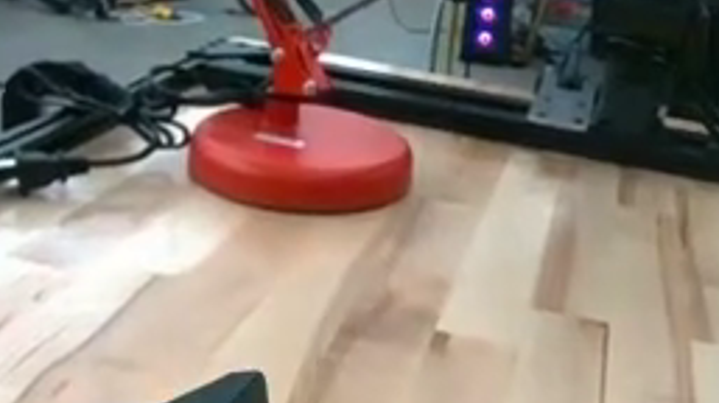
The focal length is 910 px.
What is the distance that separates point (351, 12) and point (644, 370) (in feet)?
13.627

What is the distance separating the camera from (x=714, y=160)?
2.302 feet

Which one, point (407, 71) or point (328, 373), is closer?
point (328, 373)

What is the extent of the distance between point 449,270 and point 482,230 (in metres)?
0.065

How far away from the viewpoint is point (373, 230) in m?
0.558

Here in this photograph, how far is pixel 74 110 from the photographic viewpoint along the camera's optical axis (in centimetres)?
64.4

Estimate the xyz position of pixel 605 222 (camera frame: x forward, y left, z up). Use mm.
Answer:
(603, -169, -14)

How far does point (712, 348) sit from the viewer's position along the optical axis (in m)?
0.453

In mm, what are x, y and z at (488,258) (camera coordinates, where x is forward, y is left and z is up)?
(536, -78, -34)

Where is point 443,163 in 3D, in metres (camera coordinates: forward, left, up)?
(0.681, -0.065, 0.028)

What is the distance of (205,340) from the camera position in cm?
43.1

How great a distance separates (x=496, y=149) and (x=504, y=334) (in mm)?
292

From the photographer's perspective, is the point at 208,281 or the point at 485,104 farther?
the point at 485,104

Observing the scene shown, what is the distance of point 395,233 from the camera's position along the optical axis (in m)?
0.556

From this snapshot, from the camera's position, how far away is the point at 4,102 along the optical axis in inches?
26.74

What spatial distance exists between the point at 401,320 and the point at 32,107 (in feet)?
1.102

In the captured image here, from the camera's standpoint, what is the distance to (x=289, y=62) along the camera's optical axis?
620 mm

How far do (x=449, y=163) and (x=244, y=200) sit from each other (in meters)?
0.174

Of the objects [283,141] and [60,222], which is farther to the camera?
[283,141]

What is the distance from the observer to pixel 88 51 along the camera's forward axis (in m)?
3.938

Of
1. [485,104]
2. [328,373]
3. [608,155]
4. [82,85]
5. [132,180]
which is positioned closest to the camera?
[328,373]

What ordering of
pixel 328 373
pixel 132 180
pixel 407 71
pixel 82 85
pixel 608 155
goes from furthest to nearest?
pixel 407 71 > pixel 608 155 > pixel 82 85 > pixel 132 180 > pixel 328 373

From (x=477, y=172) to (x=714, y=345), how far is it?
25.4cm
